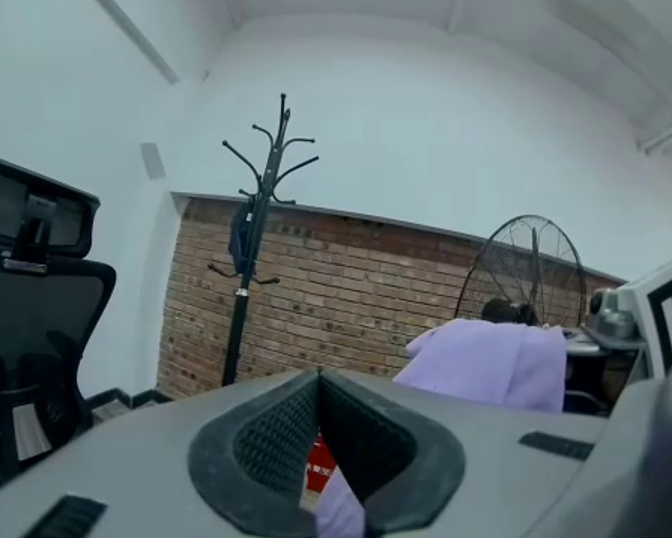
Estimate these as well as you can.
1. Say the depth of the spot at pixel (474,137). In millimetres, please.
1064mm.
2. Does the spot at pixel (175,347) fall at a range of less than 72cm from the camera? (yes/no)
No.
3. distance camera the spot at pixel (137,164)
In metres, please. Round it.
0.93m.
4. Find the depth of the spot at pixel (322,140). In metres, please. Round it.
1.08m.
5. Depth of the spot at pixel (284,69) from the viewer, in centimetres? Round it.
115cm.
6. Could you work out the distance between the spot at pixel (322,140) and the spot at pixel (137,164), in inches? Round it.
42in.
